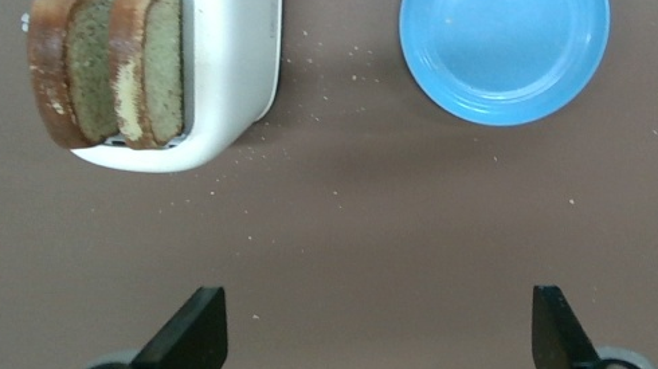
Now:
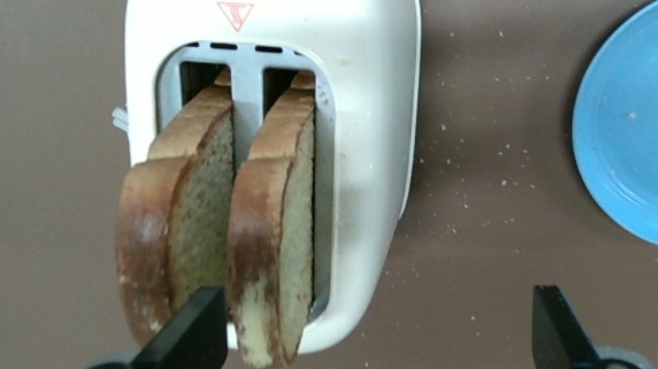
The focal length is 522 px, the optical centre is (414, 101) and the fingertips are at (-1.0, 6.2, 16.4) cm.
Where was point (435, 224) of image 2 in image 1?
[301, 114]
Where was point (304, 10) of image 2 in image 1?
out of view
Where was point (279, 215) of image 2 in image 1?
[143, 22]
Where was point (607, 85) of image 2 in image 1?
out of view
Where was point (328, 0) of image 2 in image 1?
out of view
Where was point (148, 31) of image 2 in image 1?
out of view
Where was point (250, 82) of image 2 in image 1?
out of view
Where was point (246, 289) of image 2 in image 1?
[120, 69]
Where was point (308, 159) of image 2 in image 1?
[174, 11]
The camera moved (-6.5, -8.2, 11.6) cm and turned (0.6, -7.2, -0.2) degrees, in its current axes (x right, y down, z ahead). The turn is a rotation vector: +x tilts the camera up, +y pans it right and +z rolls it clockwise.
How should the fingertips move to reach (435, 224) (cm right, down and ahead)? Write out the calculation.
In image 1: (301, 114)
Lens distortion: small
With the camera's turn undone = (301, 114) rotated by (-0.6, 7.2, 0.2) degrees = (368, 119)
Parallax in y = 119 - 224 = -105 px
Pixels from centre = 119 - 101 = 18 px
Depth = (focal length * move down - pixels from centre * move ahead) / parallax = (522 * (-8.2) - 18 * 11.6) / (-105) = (-4280.4 - 208.8) / (-105) = -4489.2 / (-105) = 42.8 cm
Right of the camera = (x - centre x) * depth / focal length = (435 - 414) * 42.8 / 522 = 1.7 cm
Down from the camera = (y - centre y) * depth / focal length = (224 - 101) * 42.8 / 522 = 10.1 cm
From the fingertips = (right, down, depth) - fingertips = (1.7, 10.1, 42.8) - (-1.0, 6.2, 16.4) = (2.7, 3.9, 26.4) cm
Would the fingertips close on that exact spot? no
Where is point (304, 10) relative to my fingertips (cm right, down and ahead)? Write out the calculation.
In image 1: out of view, so can't triangulate
Estimated depth ~ 23.1 cm
Right of the camera = (x - centre x) * depth / focal length = (304 - 414) * 23.1 / 522 = -4.9 cm
Down from the camera = (y - centre y) * depth / focal length = (10 - 101) * 23.1 / 522 = -4.0 cm
From the fingertips = (right, down, depth) - fingertips = (-4.9, -4.0, 23.1) - (-1.0, 6.2, 16.4) = (-3.9, -10.2, 6.7) cm
Would the fingertips close on that exact spot? no
